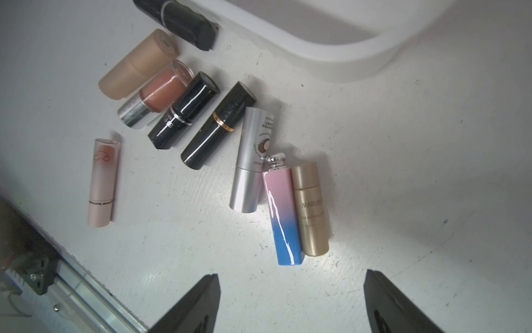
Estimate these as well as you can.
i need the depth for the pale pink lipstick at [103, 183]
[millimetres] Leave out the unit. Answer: 197
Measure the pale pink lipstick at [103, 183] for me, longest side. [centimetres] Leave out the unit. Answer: 9
